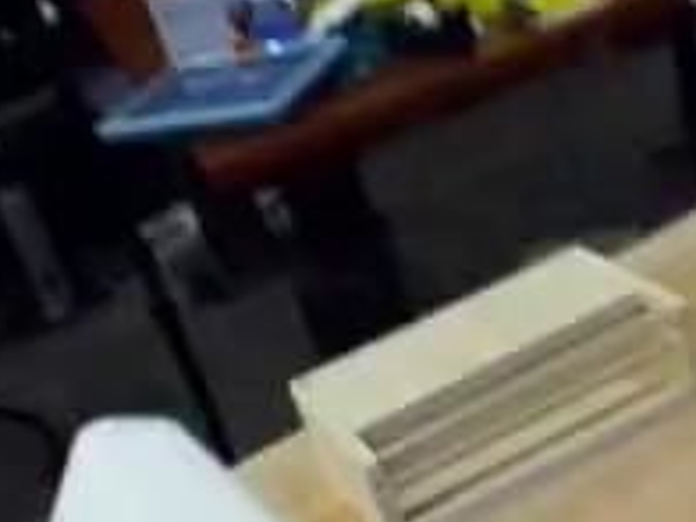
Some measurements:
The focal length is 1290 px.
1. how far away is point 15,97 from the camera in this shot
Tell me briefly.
Point 15,97 is at a depth of 356.6 cm.
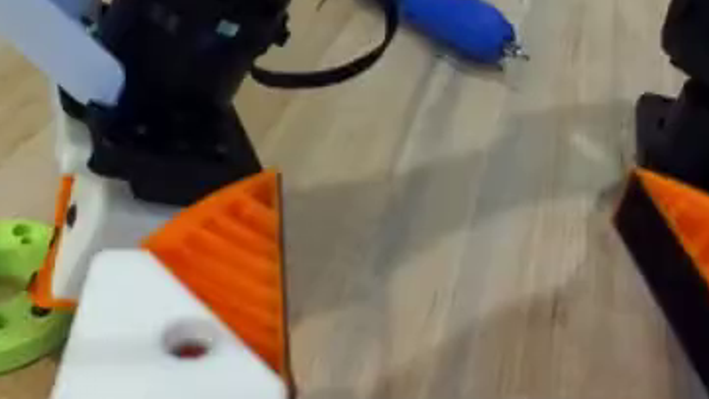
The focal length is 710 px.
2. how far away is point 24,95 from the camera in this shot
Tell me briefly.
Point 24,95 is at a depth of 48.2 cm.
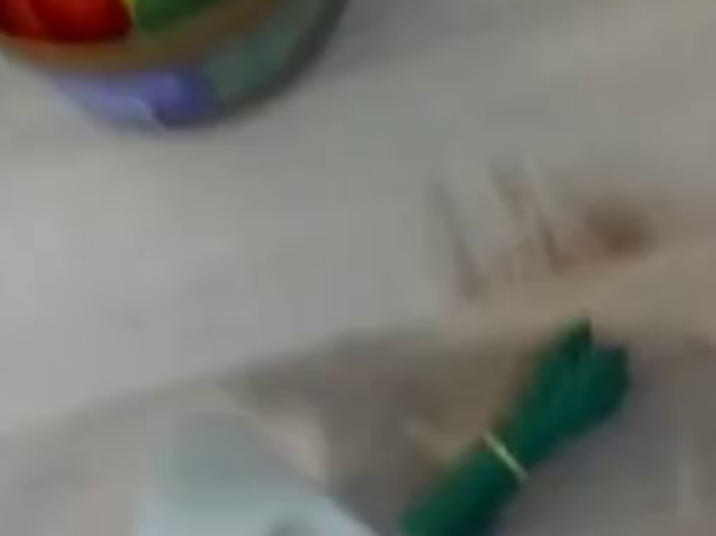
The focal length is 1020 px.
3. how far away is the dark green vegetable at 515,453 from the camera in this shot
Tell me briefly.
The dark green vegetable at 515,453 is at a depth of 34.3 cm.
